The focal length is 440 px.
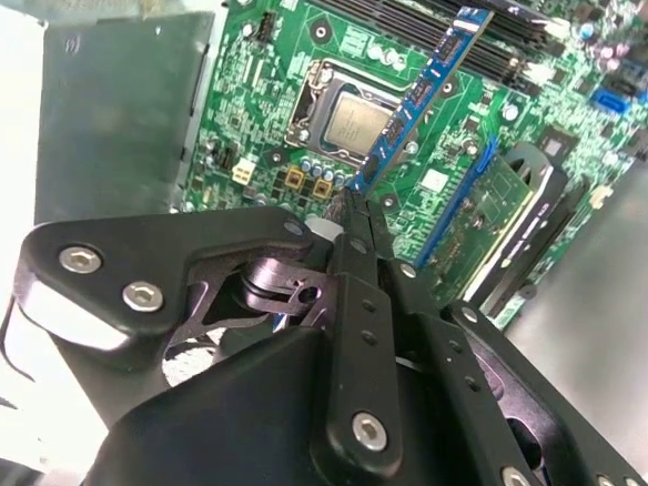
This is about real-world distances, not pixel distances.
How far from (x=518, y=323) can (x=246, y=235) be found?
263 mm

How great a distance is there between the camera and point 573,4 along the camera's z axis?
217 millimetres

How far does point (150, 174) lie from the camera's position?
0.23 metres

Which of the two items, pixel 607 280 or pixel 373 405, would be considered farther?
pixel 607 280

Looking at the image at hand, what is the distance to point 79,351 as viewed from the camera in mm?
71

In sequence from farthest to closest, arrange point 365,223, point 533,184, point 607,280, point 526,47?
1. point 607,280
2. point 526,47
3. point 533,184
4. point 365,223

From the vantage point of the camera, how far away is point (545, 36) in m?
0.21

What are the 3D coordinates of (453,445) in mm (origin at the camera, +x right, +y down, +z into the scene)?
(22, 35, 76)

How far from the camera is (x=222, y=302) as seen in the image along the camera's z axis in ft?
0.36

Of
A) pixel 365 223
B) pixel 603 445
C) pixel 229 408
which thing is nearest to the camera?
pixel 229 408

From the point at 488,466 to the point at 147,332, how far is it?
5.8 centimetres

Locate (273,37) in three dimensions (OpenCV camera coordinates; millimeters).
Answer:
(-27, -111, 237)

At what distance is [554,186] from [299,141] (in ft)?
0.46

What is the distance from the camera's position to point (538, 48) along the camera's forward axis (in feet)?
0.71

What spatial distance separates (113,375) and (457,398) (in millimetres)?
61

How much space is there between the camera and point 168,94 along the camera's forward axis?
0.22 meters

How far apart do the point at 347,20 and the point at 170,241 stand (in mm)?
188

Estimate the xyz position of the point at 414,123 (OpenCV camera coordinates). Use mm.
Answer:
(36, -48, 177)

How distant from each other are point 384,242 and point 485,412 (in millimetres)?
73

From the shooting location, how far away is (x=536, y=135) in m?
0.25

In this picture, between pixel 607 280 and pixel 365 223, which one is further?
pixel 607 280

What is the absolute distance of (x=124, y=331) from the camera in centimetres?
6.7

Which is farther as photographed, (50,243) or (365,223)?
(365,223)
